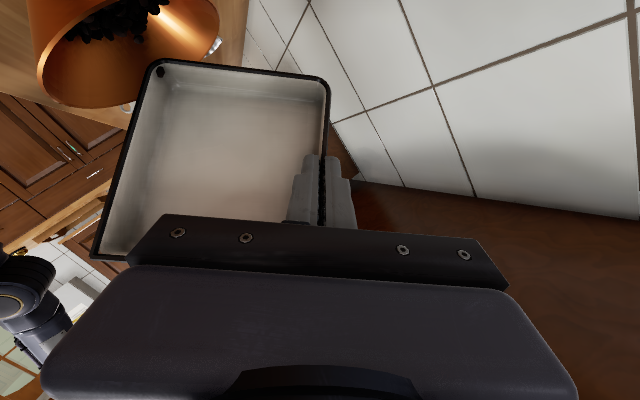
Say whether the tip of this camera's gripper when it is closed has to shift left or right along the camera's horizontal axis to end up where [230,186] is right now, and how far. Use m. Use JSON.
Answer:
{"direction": "left", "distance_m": 0.068}

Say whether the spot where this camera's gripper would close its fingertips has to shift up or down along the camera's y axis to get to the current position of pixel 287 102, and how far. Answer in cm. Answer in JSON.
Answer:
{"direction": "up", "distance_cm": 5.9}

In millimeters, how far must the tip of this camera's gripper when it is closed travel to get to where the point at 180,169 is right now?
105

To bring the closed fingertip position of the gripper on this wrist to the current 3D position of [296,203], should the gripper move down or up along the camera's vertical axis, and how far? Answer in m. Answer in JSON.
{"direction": "down", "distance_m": 0.025}

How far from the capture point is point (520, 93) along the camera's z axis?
283 millimetres

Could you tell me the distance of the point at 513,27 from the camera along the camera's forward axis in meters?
0.249

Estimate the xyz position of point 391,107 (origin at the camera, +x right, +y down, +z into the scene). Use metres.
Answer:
(0.151, -0.195, 0.477)

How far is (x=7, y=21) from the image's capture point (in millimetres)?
320

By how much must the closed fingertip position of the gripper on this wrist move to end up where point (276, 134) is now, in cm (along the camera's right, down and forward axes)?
(-3.5, -3.0, 2.0)

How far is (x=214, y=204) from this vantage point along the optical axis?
6.53 inches

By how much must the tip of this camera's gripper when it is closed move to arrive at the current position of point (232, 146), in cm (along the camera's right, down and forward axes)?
(-6.9, -1.9, 1.5)

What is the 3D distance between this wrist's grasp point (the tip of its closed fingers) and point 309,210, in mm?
64

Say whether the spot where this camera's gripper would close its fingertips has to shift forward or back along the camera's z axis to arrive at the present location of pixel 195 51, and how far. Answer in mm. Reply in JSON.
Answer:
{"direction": "forward", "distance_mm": 37}

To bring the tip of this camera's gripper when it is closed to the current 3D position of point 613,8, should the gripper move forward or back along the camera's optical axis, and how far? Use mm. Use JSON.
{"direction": "forward", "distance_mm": 30}

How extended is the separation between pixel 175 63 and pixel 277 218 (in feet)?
0.443

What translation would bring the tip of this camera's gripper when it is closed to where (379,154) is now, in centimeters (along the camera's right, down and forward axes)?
(16.6, -10.4, 47.0)

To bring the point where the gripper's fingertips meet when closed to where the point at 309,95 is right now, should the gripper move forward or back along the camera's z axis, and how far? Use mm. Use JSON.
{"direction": "forward", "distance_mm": 23}

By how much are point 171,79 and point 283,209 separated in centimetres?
13.6

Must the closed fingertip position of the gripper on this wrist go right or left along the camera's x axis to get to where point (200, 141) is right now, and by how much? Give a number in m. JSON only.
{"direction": "left", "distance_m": 0.093}

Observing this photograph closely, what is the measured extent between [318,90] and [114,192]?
155 millimetres
